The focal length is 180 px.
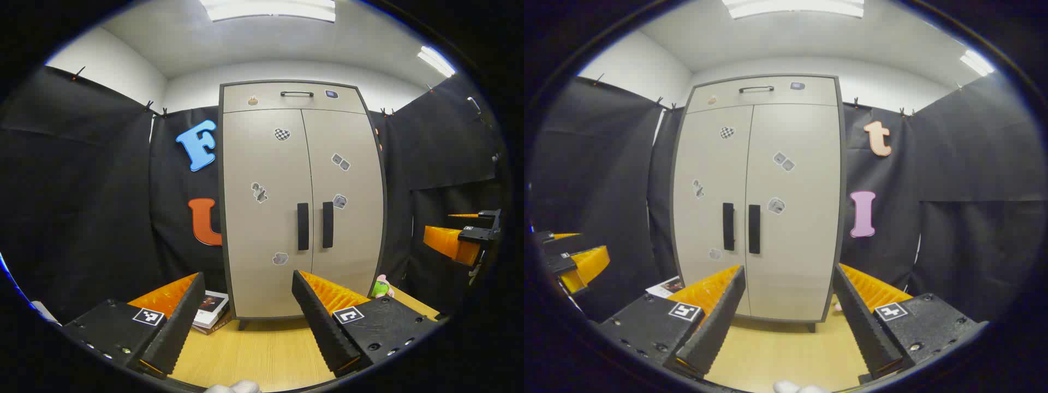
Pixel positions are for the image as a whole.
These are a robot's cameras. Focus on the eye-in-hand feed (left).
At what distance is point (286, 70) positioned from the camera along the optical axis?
4.634ft

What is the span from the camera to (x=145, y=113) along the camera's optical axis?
80.4 centimetres

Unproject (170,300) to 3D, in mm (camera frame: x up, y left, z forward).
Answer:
(-80, 61, 86)

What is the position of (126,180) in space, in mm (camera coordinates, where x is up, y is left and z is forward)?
(98, 693, 692)

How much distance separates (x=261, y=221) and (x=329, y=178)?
0.24m

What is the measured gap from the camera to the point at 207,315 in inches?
21.18

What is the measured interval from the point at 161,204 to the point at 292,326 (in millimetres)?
988

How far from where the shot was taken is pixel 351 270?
1.570 ft

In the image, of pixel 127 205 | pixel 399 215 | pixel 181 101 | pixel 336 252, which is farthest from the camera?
pixel 181 101

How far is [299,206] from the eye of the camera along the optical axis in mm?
456

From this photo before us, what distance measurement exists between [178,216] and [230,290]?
1.990 feet

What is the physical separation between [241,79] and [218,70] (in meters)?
0.35

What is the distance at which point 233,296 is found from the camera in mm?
490

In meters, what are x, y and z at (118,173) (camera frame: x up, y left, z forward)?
(0.136, 0.711, 0.649)

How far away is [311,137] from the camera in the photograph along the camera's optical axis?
1.597 ft

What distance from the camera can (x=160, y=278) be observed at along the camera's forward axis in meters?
0.80

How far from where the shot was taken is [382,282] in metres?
0.57

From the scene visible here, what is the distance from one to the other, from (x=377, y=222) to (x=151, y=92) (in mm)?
2086

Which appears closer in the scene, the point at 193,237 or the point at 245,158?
the point at 245,158

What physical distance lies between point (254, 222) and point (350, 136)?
16.95 inches

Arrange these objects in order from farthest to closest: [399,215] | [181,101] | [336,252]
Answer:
1. [181,101]
2. [399,215]
3. [336,252]

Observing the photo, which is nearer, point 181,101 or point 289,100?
point 289,100
